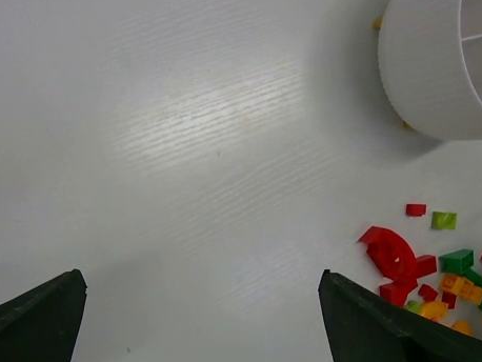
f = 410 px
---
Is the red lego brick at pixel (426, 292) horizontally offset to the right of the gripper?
Yes.
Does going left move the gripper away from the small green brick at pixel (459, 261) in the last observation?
Yes.
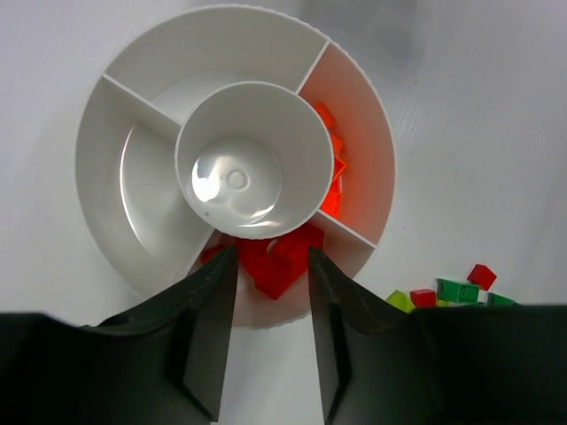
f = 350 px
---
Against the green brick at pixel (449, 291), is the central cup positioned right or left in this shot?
left
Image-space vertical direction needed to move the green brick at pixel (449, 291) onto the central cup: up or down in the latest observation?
up
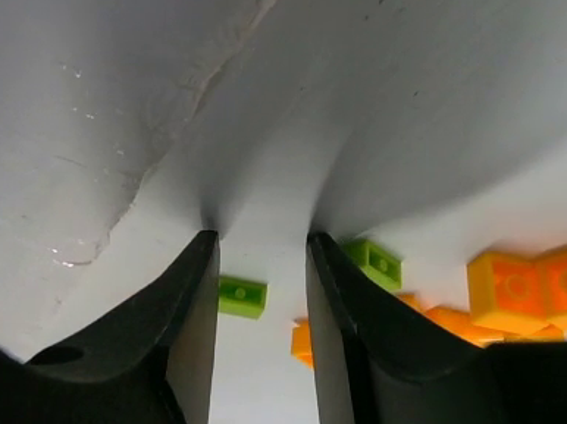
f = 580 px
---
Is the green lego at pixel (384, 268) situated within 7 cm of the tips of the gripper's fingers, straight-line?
Yes.
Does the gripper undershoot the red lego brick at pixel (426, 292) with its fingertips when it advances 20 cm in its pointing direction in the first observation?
No.
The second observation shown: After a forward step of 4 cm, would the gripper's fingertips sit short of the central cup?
Yes.
